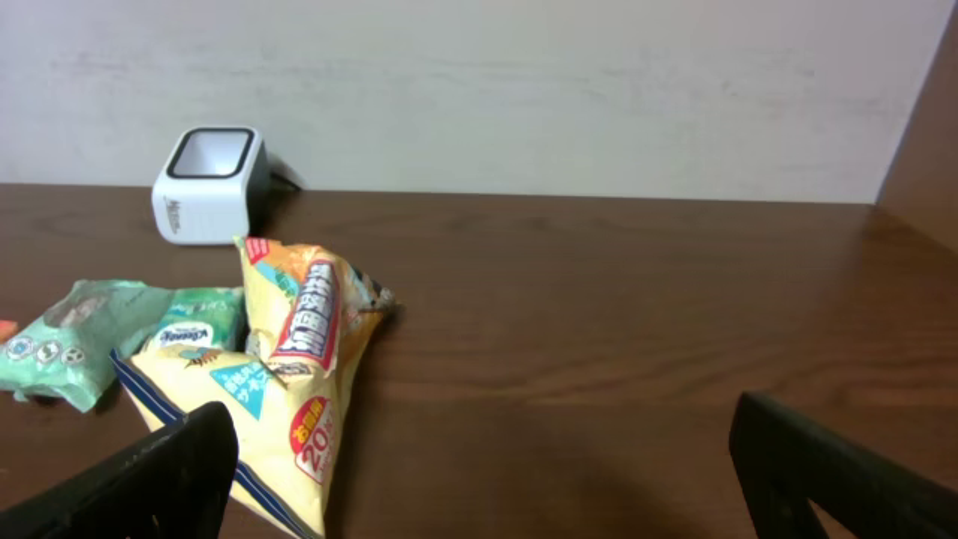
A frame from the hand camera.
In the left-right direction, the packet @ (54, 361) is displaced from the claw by 25.5 centimetres to the left.
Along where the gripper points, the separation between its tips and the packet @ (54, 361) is 16.7 centimetres.
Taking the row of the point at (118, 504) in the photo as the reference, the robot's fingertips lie above it.
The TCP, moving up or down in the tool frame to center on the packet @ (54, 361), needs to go 10.2 centimetres down.
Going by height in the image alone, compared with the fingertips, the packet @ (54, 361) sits higher.
